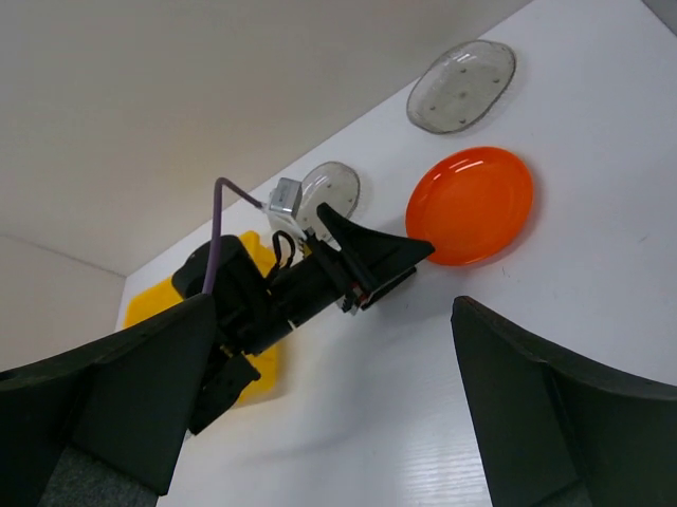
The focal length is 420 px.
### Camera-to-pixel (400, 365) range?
45.6 centimeters

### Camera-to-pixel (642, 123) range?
39.8 centimeters

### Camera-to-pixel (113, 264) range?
97.3 centimeters

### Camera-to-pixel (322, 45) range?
57.2 centimeters

